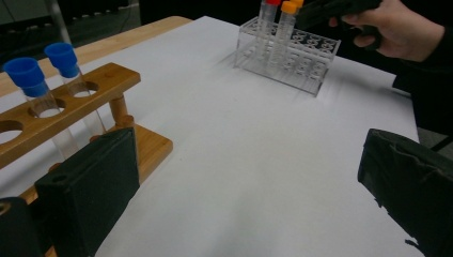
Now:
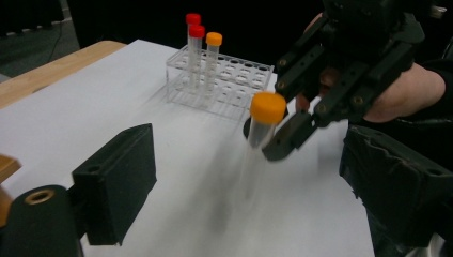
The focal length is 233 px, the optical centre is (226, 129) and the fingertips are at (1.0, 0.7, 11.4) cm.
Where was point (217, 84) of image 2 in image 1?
[284, 52]
